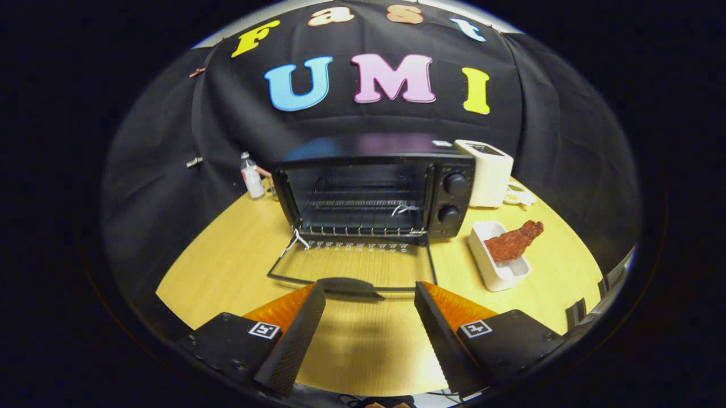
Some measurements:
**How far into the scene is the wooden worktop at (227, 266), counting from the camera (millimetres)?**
295 mm

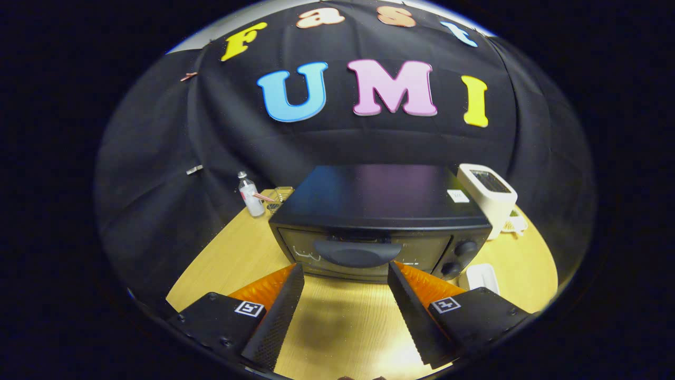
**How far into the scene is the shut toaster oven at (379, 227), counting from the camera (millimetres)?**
203 mm

